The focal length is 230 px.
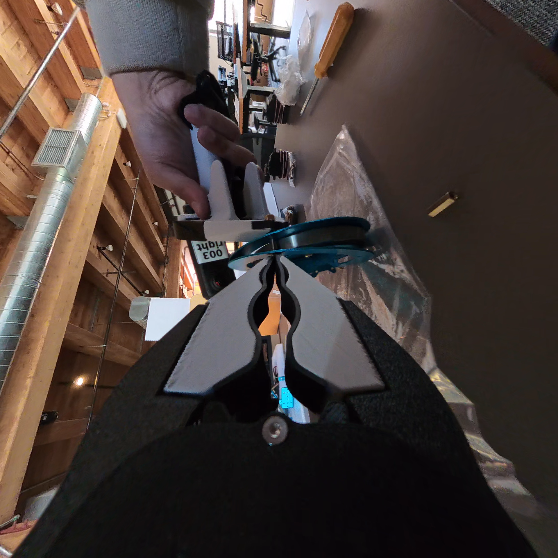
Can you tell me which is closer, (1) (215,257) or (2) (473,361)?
(2) (473,361)

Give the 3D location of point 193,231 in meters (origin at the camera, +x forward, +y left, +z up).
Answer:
(0.196, 0.071, 0.039)

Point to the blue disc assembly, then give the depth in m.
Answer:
[302, 241], 0.147 m

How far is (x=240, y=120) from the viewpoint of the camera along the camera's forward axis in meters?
2.207

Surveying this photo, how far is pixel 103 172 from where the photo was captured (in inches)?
141.89

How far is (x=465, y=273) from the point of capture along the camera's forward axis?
12.0 centimetres

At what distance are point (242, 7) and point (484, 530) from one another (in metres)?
2.452

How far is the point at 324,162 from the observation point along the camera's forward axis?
28.6 cm

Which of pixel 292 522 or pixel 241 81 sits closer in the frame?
pixel 292 522

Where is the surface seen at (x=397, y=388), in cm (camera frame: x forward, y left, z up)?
(6.4, -3.3, -3.0)

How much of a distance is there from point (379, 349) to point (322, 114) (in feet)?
1.035

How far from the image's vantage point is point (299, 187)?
0.399 metres

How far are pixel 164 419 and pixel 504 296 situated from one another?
0.453 feet

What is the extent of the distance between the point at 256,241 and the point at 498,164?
12.8 cm

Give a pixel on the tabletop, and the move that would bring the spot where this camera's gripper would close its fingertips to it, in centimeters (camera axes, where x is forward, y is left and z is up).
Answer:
[452,121], offset (-2.8, -9.2, 6.9)

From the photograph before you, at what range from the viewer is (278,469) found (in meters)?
0.046

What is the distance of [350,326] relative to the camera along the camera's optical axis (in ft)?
0.276

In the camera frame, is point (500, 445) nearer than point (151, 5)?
Yes

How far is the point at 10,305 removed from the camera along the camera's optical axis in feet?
6.865
